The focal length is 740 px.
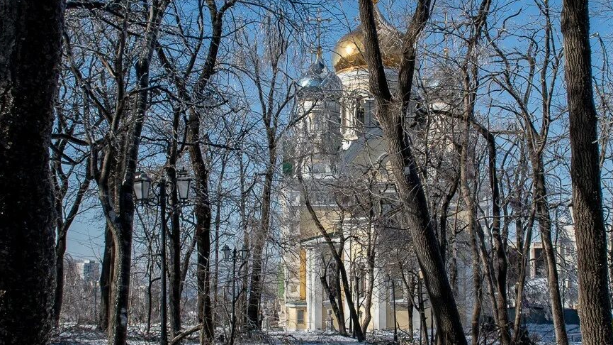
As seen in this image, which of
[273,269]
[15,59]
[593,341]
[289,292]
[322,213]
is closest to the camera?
[15,59]

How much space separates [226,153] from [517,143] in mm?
5218

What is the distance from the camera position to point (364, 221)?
2506 cm

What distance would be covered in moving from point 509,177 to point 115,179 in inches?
304

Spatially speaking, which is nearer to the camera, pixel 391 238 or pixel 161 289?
pixel 161 289

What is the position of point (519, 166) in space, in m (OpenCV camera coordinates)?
(3.92, -0.11, 13.46)

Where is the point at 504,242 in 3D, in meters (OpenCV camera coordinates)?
(3.40, 1.20, 12.50)

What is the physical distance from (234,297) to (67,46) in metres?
4.85

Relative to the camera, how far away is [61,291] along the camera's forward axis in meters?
20.5

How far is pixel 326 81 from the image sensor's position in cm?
2415

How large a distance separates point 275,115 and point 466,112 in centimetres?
1141

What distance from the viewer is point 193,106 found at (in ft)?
31.2

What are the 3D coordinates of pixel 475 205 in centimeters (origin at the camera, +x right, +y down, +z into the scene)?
(279, 54, 1206)

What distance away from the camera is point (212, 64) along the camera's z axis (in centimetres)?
1164

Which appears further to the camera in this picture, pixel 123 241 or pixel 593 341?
pixel 123 241

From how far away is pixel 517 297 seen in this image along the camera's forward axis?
10.7 meters

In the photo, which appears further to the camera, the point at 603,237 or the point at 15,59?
the point at 603,237

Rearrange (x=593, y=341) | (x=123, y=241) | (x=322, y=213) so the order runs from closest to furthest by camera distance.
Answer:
(x=593, y=341), (x=123, y=241), (x=322, y=213)

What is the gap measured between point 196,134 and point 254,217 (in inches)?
278

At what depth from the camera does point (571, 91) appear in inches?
287

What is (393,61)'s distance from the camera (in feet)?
39.9

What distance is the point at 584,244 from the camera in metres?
7.11

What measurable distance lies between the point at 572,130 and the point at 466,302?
987 inches
